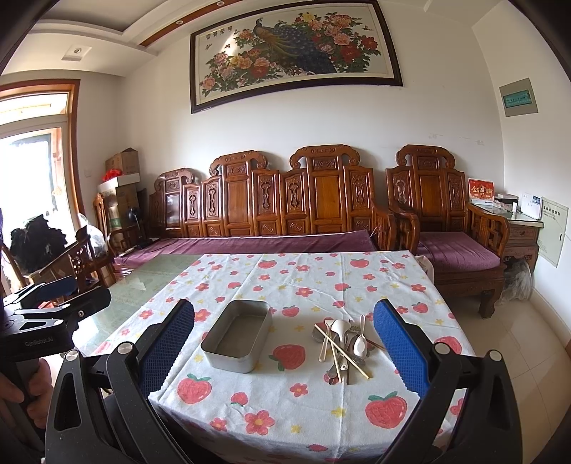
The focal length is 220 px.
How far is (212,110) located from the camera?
1612 mm

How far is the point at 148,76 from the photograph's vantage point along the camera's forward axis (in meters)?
1.572

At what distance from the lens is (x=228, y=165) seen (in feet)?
5.597

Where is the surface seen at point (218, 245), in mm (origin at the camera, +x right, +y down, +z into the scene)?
(-490, 31, 1582)

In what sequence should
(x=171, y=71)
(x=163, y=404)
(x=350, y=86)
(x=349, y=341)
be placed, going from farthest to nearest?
(x=171, y=71)
(x=350, y=86)
(x=349, y=341)
(x=163, y=404)

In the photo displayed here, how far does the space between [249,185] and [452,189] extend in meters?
1.609

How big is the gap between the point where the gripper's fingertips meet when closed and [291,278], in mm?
675

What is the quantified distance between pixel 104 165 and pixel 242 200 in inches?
76.57

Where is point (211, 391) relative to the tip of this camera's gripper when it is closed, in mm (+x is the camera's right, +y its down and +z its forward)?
(-151, 273, 229)

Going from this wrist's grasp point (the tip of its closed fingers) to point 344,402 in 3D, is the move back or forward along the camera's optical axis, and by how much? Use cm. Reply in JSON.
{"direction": "forward", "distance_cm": 18.5}

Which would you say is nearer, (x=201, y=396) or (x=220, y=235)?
(x=201, y=396)

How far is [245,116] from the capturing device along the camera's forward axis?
1.584 metres

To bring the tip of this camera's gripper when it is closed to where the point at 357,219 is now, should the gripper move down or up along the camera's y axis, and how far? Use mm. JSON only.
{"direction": "up", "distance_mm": 191}

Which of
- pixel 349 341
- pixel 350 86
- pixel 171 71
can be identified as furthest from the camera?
pixel 171 71

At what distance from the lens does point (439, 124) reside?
1.230m

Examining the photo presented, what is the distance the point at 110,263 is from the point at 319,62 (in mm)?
2439

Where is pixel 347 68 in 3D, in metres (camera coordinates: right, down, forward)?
(0.482, -1.325, 1.253)

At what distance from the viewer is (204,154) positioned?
1.763 meters

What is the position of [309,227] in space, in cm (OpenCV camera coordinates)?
(18.5, -9.5, 161.1)

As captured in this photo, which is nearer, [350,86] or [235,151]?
[350,86]

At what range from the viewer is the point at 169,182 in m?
1.878

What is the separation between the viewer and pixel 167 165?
6.156 feet

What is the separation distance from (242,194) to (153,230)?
107.1 centimetres

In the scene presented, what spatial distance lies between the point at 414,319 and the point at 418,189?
1.242m

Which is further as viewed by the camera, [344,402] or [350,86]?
[350,86]

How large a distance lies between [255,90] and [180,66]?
960 mm

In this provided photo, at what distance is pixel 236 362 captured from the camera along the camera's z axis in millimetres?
393
